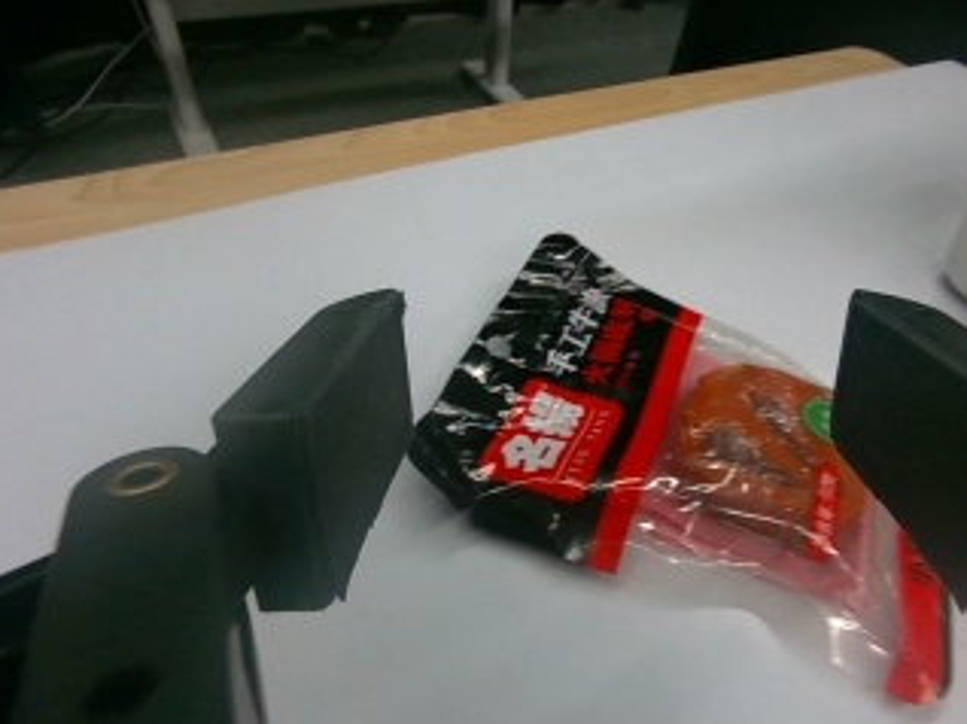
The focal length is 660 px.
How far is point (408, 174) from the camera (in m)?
0.30
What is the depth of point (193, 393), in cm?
20.4
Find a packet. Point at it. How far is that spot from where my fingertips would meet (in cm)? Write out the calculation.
Where the fingertips would meet: at (612, 333), depth ≈ 10.8 cm
Packet: at (621, 430), depth ≈ 19.9 cm
Forward = object depth − fingertip depth = 19.9 − 10.8 = 9.1 cm
Right of the fingertips ≈ 0.7 cm
Down from the fingertips ≈ 2.5 cm
Straight-line distance = √(forward² + right² + down²) = √(9.1² + 0.7² + 2.5²) = 9.5 cm
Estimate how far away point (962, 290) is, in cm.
29.1
